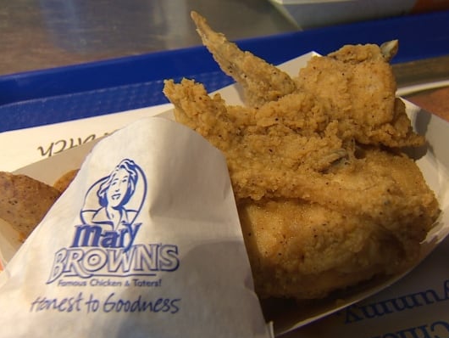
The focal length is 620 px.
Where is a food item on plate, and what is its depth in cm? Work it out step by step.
Pixel: (315, 166)
Opposite edges: (193, 13), (390, 274)
Size in the image = √((390 - 193)² + (274 - 13)²) = 327 px
Actual size ≈ 12.4 cm
Distance = focal length × actual size / size in the image = 620 × 12.4 / 327 = 23.5 cm
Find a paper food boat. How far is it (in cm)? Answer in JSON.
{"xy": [436, 164], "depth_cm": 26.9}
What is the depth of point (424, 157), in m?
0.28
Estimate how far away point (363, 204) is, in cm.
21.5
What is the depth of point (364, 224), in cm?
21.4
